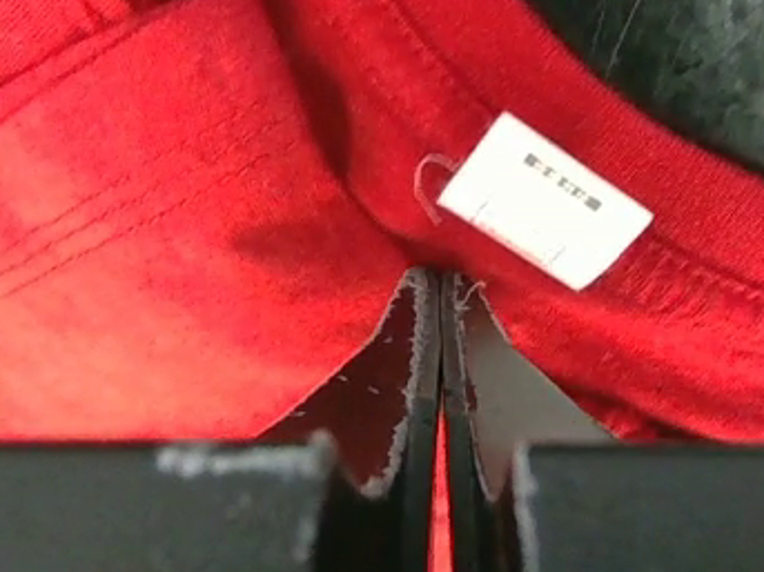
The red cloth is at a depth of 12.7 cm.
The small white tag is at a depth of 12.8 cm.
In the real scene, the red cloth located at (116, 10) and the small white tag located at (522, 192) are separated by 6.5 cm, point to point.
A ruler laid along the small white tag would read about 2.6 cm.
